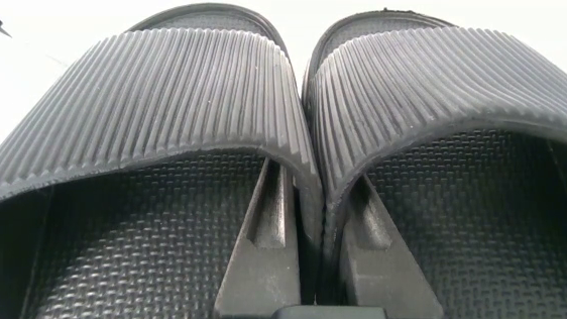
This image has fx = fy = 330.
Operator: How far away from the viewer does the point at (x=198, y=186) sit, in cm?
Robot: Depth: 14.7 centimetres.
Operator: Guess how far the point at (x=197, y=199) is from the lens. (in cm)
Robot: Depth: 14.3 centimetres.
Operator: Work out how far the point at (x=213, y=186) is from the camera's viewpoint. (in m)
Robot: Roughly 0.148 metres.
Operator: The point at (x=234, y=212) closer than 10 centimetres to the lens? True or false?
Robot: False.
